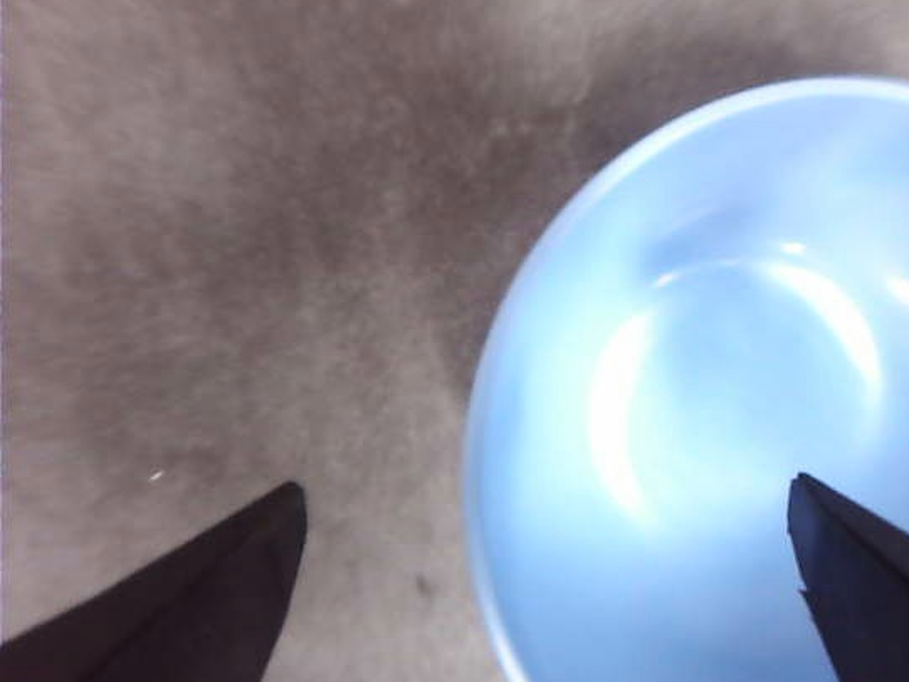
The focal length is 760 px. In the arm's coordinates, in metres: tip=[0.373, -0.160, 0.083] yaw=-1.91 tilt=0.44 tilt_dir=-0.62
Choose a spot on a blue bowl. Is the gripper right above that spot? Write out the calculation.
Blue bowl: pixel (815, 281)
Going straight down, the gripper lands at: (538, 476)
Error right in the image ~ 0.067 m
Error up in the image ~ 0.041 m
Image right, in the arm's axes = (cos(yaw), sin(yaw)) = (cos(-1.91), sin(-1.91)) = (-0.333, -0.943)
Image up, in the arm's axes = (-sin(yaw), cos(yaw)) = (0.943, -0.333)
Move = error right * image right + error up * image up = 0.067 * (-0.333, -0.943) + 0.041 * (0.943, -0.333) = (0.016, -0.077) m
New position = tip + move = (0.373, -0.160) + (0.016, -0.077) = (0.389, -0.237) m
Distance to move = sqrt(0.016**2 + (-0.077)**2) = 0.079 m
Lined up (within 0.02 m)? 0.079 >= 0.02, so no
